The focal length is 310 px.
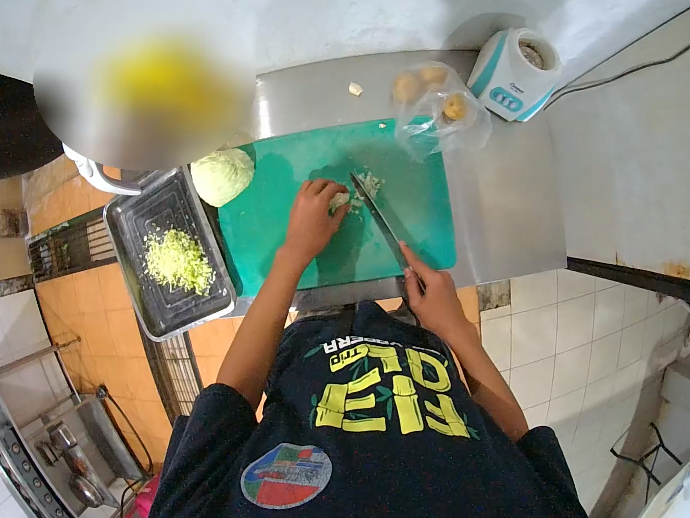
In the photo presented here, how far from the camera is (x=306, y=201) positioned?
1.625 feet

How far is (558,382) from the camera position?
1.406m

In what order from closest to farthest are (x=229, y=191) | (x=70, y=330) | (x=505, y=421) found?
1. (x=505, y=421)
2. (x=229, y=191)
3. (x=70, y=330)

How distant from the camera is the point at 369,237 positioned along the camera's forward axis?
58.0cm

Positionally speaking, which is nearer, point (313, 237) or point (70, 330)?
point (313, 237)

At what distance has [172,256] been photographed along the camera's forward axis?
598 millimetres

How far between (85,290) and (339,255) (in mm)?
1786

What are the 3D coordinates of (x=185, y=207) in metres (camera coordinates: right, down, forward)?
(-0.335, -0.111, 0.593)

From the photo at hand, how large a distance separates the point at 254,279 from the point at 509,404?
1.673 ft

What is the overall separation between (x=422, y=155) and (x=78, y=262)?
2.164 meters

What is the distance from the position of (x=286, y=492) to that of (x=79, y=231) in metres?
2.108

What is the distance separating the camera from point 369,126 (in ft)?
1.810

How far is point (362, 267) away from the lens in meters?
0.583

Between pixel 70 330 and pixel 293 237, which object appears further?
pixel 70 330

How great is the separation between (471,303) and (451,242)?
0.913 meters

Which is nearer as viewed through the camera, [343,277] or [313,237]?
[313,237]

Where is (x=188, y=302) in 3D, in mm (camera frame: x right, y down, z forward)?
(-338, 94, 613)

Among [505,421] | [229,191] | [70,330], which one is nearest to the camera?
[505,421]

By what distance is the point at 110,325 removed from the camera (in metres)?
1.436

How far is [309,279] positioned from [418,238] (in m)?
0.218

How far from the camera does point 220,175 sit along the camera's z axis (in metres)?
0.502

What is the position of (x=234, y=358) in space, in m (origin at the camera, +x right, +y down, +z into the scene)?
(-0.152, 0.137, 0.399)

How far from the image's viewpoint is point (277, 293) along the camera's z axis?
1.480 feet
